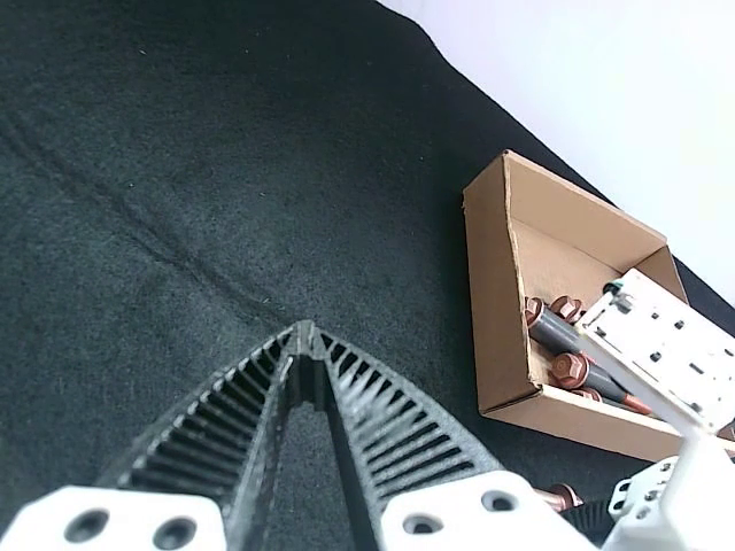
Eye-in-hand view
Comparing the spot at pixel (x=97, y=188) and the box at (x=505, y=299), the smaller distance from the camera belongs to the spot at pixel (x=97, y=188).
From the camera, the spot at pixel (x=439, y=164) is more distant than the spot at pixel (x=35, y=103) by 6.5 inches.
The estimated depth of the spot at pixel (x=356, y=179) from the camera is 14.3 inches.
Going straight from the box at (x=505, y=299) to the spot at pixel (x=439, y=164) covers 5.6 inches.
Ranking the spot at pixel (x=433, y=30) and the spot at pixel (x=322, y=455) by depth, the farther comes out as the spot at pixel (x=433, y=30).
